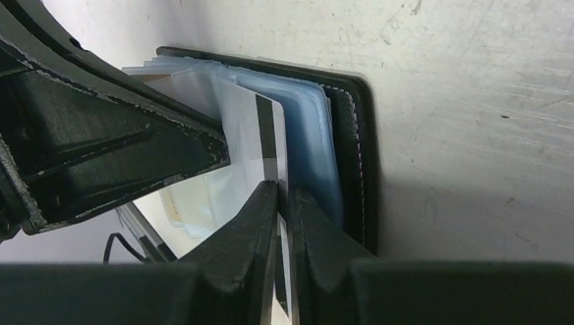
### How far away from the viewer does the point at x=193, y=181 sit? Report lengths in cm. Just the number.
23.1

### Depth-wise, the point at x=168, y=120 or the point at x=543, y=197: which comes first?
point at x=543, y=197

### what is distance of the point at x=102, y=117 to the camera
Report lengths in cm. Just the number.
16.6

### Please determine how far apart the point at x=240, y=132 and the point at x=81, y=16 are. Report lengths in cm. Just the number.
32.2

